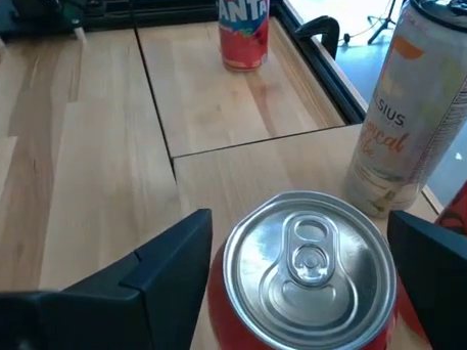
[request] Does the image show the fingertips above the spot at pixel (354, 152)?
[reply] no
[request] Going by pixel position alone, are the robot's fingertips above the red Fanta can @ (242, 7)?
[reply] no
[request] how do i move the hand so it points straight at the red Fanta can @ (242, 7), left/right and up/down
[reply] 2.0 in to the left, then 3.7 in up
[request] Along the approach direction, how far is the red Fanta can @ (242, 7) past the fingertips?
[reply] roughly 13.2 in
